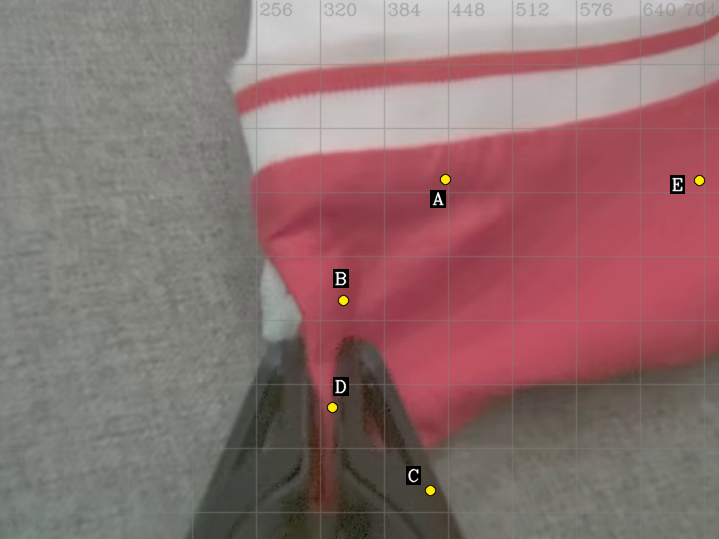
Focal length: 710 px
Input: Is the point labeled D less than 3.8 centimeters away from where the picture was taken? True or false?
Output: false
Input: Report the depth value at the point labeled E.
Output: approx. 14.3 centimeters
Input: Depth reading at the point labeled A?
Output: approx. 11.4 centimeters
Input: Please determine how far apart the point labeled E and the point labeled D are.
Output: approx. 9.5 centimeters
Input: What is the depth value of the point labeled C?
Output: approx. 7.6 centimeters
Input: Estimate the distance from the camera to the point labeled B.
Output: approx. 10.5 centimeters
